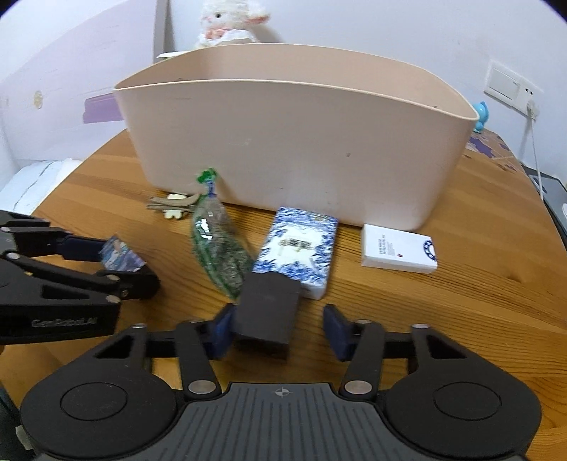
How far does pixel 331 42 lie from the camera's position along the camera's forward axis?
435mm

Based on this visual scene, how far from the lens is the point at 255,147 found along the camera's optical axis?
16.1cm

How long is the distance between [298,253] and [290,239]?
0.040 feet

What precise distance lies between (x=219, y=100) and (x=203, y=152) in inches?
1.87

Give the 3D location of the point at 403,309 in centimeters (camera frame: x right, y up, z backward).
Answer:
(8.2, -4.2, -16.6)

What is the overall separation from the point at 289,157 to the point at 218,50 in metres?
0.236

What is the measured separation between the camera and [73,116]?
0.623 metres

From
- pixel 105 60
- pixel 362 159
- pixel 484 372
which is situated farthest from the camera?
pixel 105 60

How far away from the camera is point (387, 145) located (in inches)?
5.42

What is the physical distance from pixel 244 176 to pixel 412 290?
0.484ft

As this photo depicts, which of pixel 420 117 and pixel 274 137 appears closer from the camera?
pixel 420 117

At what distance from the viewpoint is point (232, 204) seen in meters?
0.228

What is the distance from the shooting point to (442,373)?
56mm

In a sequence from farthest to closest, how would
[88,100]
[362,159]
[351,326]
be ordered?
[88,100] → [362,159] → [351,326]

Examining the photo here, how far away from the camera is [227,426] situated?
0.044 metres

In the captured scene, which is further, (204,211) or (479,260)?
(479,260)

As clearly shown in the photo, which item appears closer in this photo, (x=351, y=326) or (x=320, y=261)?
(x=351, y=326)

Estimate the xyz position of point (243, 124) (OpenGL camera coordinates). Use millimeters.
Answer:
(-24, 75, -148)

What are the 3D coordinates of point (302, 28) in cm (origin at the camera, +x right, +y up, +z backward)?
(4.0, 47.5, -42.5)

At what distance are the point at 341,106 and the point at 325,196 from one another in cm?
7.0

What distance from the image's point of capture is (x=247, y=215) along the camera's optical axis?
220mm

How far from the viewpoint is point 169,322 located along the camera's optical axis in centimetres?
15.8

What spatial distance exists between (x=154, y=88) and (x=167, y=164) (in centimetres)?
7.1
